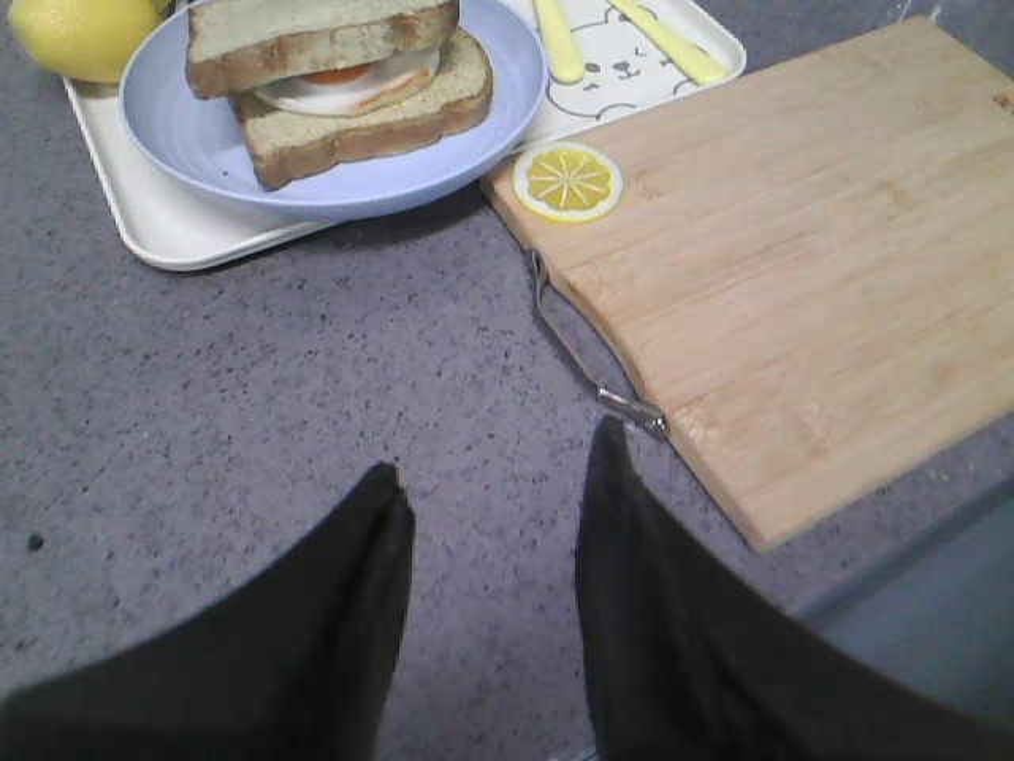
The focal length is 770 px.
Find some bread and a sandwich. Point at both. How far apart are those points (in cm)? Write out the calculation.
Bread: at (247, 43), depth ≈ 37.1 cm
Sandwich: at (328, 83), depth ≈ 39.9 cm
Difference in the image plane ≈ 3.3 cm
Depth difference = 39.9 - 37.1 = 2.8 cm
Straight-line distance = √(difference in the image plane² + depth difference²) = √(3.3² + 2.8²) = 4.3 cm
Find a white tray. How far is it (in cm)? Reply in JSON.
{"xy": [178, 229], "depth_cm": 39.3}
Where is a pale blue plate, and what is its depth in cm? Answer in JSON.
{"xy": [184, 133], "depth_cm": 42.2}
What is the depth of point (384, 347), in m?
0.361
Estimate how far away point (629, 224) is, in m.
0.391
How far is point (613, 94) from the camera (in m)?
0.472
